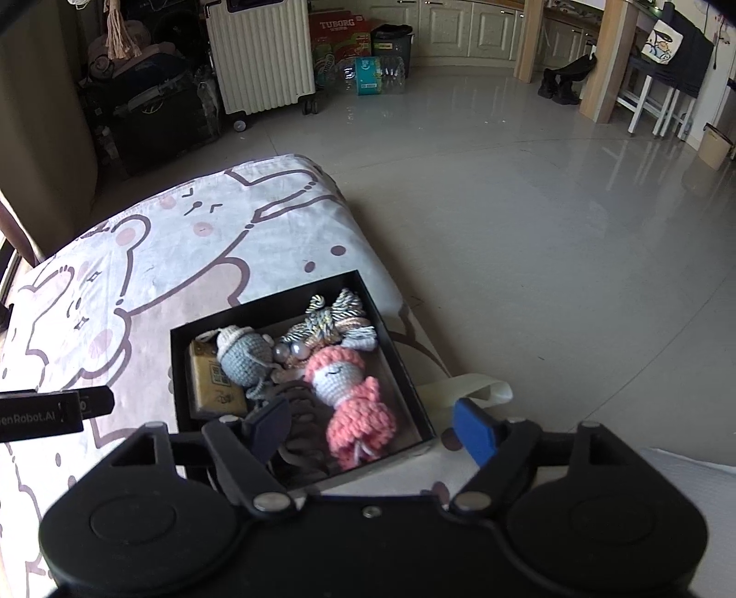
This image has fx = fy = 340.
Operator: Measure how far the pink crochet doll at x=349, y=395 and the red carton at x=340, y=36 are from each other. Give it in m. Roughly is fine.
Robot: 1.55 m
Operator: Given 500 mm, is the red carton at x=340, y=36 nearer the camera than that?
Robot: no
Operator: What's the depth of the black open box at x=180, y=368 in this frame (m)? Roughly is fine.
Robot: 0.28 m
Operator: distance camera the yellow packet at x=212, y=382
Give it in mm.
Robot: 291 mm
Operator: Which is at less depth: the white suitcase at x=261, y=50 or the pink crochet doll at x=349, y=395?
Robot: the pink crochet doll
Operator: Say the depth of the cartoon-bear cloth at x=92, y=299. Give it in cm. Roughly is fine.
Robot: 41 cm
